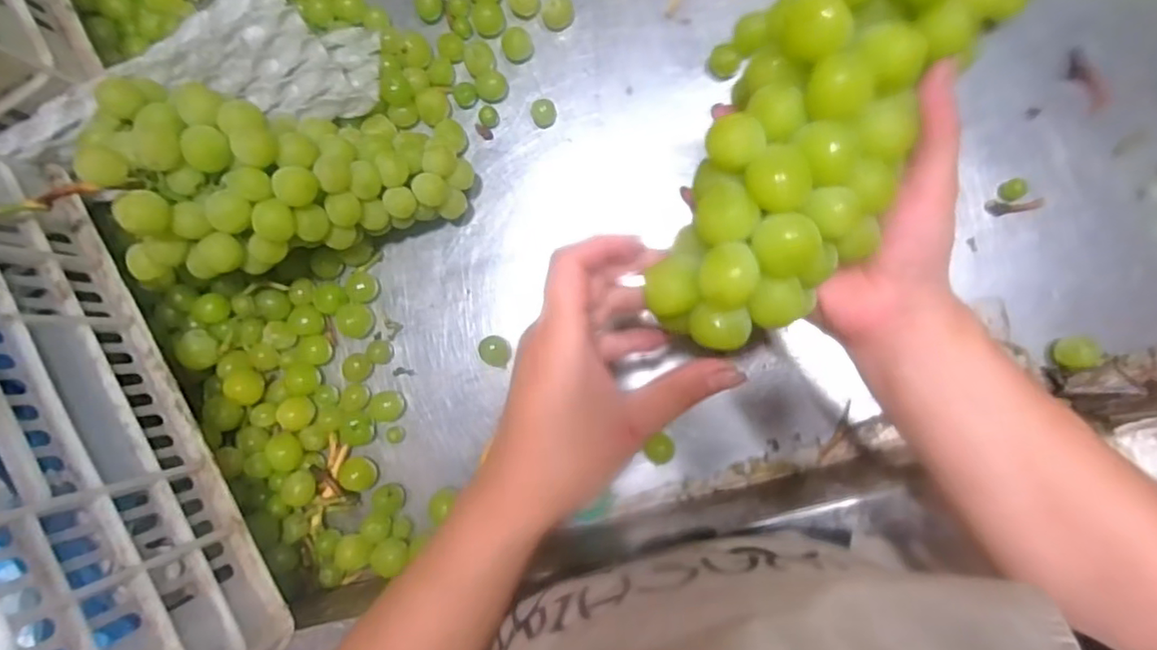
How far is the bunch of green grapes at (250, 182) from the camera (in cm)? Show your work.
Edge pixels: (74, 174), (467, 205)
Actual size ≈ 28.0 cm
Size in pixels = √((467 - 74)² + (205 - 174)²) = 394 px
Focal length ≈ 600 px
Depth = focal length × actual size / size in pixels = 600 × 28.0 / 394 = 42.6 cm
